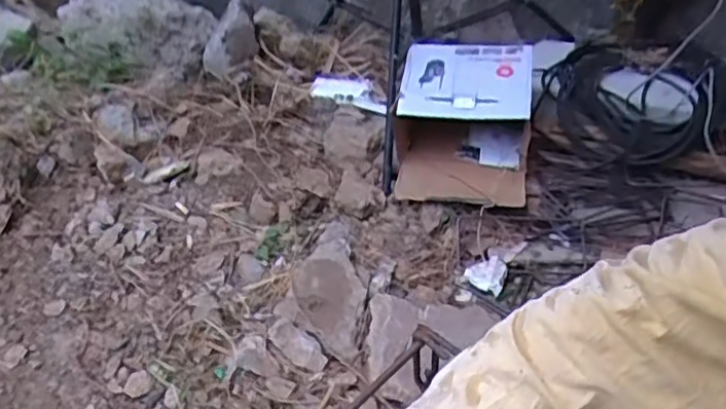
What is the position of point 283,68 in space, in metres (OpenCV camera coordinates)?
(-0.173, -0.295, 1.382)

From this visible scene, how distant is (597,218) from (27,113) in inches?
40.24

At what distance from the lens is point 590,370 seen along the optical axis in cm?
30.8

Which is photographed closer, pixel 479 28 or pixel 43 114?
pixel 43 114

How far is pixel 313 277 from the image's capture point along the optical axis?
945mm

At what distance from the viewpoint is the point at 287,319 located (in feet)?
2.918

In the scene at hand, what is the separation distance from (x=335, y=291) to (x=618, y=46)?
86.4 cm

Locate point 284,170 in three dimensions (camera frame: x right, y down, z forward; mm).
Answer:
(-140, -61, 1134)

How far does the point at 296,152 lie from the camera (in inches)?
46.09

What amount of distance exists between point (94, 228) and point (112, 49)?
542 millimetres

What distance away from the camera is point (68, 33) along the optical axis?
1.500 metres

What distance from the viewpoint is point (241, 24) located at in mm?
1356

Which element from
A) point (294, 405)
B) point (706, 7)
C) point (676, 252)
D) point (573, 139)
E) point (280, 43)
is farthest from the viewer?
point (706, 7)

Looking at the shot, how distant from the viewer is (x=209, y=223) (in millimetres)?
1060

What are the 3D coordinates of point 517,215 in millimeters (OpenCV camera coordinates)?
(250, 17, 1032)

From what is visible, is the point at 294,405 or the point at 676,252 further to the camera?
the point at 294,405

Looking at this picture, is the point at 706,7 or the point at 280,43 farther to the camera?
the point at 706,7

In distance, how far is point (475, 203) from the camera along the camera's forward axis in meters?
1.039

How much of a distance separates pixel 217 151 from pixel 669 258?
93.9 centimetres

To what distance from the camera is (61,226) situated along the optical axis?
1053mm

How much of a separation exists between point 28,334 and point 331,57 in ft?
2.583

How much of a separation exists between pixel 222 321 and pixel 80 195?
403 mm

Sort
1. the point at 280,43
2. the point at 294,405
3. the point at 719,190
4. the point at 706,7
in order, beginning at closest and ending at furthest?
the point at 294,405
the point at 719,190
the point at 280,43
the point at 706,7
